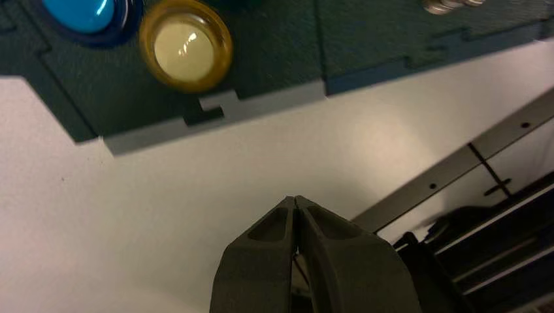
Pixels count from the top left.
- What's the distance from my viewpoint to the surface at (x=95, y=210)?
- 25.8 centimeters
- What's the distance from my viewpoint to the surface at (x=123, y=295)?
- 33.6 centimeters
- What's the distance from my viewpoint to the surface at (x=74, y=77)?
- 10.6 centimeters
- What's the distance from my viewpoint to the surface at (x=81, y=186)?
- 24.1 centimeters
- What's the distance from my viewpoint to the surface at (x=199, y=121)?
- 12.5 centimeters
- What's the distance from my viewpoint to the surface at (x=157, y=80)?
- 11.1 centimeters
